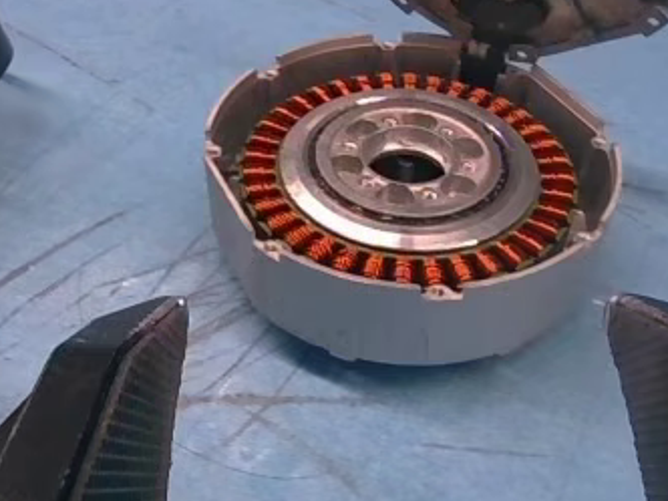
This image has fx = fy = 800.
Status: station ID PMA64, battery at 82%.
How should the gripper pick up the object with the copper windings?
By the outer metal casing, avoiding the coils.
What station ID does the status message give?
PMA64
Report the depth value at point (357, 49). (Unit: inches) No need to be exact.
8 inches.
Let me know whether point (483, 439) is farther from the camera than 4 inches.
Yes.
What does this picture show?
An opened round metal motor with a ring of copper coils sits on a scuffed blue surface, with dark gripper fingers on either side.
